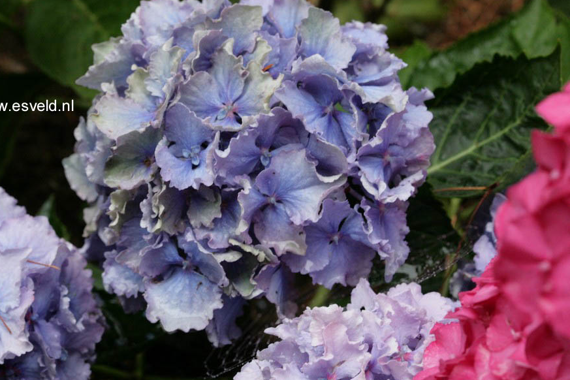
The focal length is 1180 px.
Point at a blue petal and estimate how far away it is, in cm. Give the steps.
Pixel: (182, 301)
Endpoints: (147, 303), (221, 298)
Size in the image = sqrt((221 - 147)^2 + (303 - 298)^2) = 74 px
Real size: about 3.0 cm
Distance = focal length * real size / size in the image = 1180 * 3.0 / 74 = 47.8 cm
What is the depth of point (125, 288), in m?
0.511
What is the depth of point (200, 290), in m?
0.486
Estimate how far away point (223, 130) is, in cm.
47.4
